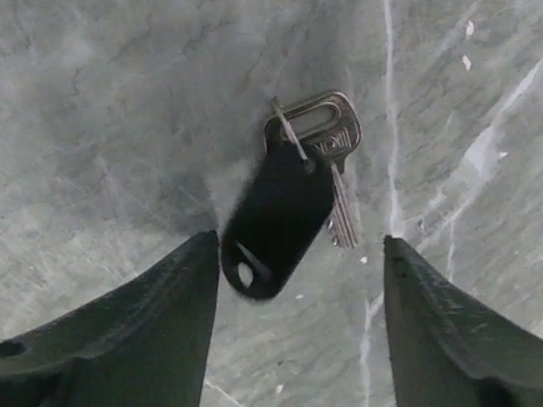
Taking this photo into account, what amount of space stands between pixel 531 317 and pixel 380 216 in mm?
95

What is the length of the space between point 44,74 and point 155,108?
0.078 feet

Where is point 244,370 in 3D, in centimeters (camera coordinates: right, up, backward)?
(-0.8, -5.6, -19.6)

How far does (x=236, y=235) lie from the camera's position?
154 mm

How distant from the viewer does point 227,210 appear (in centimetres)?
15.4

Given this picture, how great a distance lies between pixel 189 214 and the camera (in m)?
0.15

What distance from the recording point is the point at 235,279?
0.16 metres

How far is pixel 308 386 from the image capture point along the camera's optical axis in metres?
0.21

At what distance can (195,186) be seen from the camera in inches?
5.79

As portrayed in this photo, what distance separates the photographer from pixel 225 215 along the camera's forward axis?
0.507 feet

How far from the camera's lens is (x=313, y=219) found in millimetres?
149

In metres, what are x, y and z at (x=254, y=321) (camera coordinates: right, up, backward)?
(-0.005, -0.037, -0.183)

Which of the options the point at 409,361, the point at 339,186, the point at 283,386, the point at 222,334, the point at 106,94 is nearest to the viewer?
the point at 409,361

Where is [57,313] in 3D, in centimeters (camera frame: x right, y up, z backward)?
(-5.8, -3.0, -16.3)

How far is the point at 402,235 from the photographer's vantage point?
17.4cm

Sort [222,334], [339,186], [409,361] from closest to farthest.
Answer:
[409,361]
[339,186]
[222,334]

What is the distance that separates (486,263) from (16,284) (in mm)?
143

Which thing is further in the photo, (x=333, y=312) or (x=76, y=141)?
(x=333, y=312)

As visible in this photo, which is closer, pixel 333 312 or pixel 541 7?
pixel 541 7

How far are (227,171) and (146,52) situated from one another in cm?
3.7

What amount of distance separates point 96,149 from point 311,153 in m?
0.05

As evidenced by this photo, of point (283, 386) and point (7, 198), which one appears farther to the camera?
point (283, 386)
